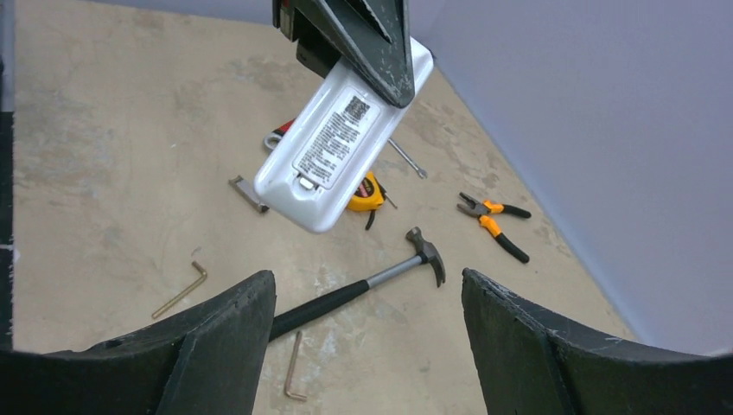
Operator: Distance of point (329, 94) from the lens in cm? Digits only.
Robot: 20.4
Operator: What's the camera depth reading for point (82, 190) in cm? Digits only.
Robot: 37.3
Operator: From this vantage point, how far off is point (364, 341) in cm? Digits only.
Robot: 39.6
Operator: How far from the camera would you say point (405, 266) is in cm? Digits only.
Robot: 45.8
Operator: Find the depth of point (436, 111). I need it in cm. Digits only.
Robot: 72.3
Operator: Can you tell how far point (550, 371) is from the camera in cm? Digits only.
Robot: 7.5
